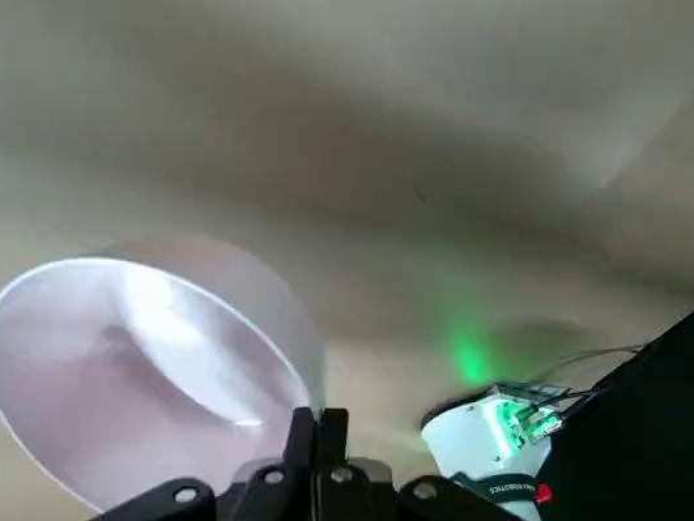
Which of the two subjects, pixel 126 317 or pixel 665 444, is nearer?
pixel 126 317

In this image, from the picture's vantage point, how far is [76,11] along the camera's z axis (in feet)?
0.949

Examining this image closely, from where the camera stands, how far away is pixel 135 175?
1.237 ft

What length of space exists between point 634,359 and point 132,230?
0.715 meters

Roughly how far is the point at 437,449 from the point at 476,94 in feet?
1.805

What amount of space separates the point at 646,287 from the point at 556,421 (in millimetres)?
250

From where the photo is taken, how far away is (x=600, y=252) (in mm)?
553

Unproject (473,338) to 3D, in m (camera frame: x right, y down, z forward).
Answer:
(0.160, 0.099, 0.637)

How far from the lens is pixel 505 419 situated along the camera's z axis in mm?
718

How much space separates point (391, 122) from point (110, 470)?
293 mm

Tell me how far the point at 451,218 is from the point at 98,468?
0.359 meters

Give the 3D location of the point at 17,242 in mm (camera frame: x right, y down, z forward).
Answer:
(-262, -15, 402)

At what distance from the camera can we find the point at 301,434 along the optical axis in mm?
132

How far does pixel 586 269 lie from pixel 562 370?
24.6cm

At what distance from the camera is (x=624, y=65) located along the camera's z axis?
38.0cm

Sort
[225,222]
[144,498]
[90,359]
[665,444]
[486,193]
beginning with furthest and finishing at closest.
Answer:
[665,444], [486,193], [225,222], [90,359], [144,498]

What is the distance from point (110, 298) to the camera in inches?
7.42

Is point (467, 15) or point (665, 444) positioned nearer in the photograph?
point (467, 15)

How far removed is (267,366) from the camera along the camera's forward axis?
200mm

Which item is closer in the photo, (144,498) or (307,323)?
(144,498)

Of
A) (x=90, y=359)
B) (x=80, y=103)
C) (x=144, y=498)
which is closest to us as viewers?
(x=144, y=498)

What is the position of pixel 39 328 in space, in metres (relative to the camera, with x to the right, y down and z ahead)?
(-0.104, 0.023, 0.171)

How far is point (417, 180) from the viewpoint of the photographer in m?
0.430
